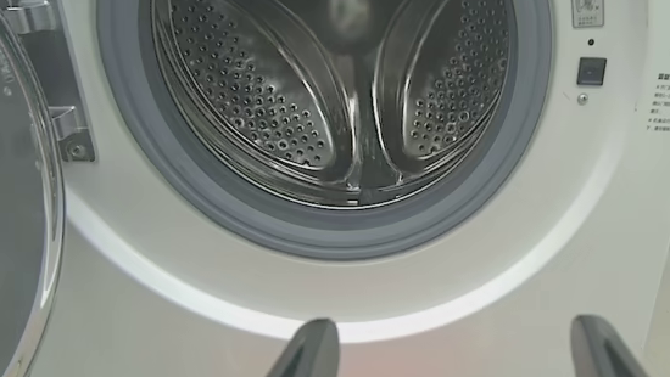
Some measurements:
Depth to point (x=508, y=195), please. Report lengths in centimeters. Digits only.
48.4
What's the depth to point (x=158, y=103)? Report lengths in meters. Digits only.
0.485
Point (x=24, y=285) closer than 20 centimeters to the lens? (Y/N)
N.
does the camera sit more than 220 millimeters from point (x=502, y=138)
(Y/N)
Y.
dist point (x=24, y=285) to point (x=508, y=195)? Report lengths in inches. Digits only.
13.4
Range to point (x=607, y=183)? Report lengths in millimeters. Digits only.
453
